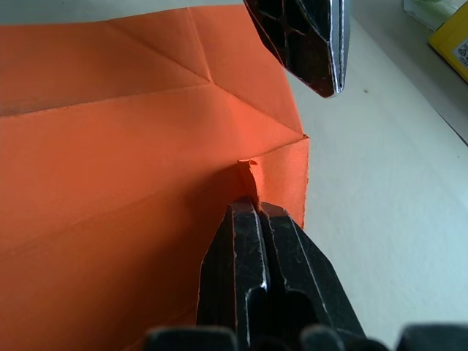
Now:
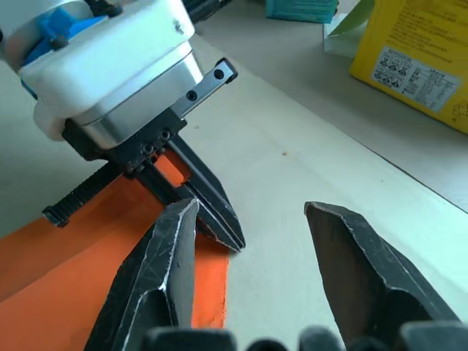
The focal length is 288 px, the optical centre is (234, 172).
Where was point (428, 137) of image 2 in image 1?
out of view
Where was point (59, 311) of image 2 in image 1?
[82, 160]
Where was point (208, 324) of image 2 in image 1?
hidden
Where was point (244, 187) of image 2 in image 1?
[320, 106]
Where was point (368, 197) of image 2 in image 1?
[439, 165]
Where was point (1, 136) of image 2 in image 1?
out of view
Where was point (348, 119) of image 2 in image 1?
[423, 84]
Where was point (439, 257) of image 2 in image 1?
out of view
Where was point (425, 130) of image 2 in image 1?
out of view
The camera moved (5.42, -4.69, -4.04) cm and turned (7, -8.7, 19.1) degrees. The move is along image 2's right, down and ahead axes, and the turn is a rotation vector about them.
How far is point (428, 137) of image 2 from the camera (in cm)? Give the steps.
Match in image 1: out of view, so can't triangulate
Depth by eye ~ 23.8 cm
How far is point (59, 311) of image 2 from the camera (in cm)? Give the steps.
Match in image 1: (82, 160)
Lens distortion: small
Corrected for the turn = (82, 160) rotated by (-7, 8.7, -19.1) degrees = (142, 235)
Disparity in x = 142 - 59 = 83 px
Pixels from centre = 142 - 234 = -92 px
Depth = (focal length * move right - pixels from centre * move ahead) / disparity = (288 * 5.42 - (-92) * (-4.04)) / 83 = (1560.96 - 371.68) / 83 = 1189.28 / 83 = 14.3 cm
